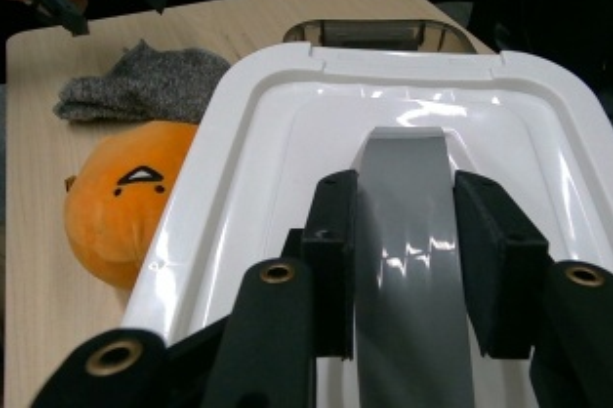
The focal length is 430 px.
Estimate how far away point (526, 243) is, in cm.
7.0
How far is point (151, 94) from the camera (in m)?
0.44
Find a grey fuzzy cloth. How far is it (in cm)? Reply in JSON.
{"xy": [157, 86], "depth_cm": 44.6}
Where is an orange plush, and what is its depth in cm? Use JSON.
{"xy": [120, 188], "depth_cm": 27.6}
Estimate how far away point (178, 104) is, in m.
0.45
